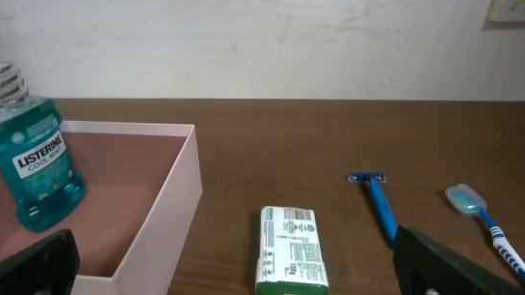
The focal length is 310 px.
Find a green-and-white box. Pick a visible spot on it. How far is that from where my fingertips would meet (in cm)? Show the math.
Where the fingertips would meet: at (226, 246), depth ≈ 9.5 cm
Green-and-white box: at (291, 273), depth ≈ 24.7 cm
Ahead = object depth - fingertip depth = 24.7 - 9.5 = 15.2 cm
Right of the fingertips ≈ 5.1 cm
Down from the fingertips ≈ 7.7 cm
Straight-line distance = sqrt(ahead^2 + right^2 + down^2) = sqrt(15.2^2 + 5.1^2 + 7.7^2) = 17.8 cm
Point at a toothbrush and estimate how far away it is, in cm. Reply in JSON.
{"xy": [467, 201], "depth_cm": 32.6}
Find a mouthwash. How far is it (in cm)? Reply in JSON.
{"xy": [18, 133], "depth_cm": 28.4}
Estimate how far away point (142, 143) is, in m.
0.358
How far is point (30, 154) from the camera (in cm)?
29.7
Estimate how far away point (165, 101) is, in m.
0.641
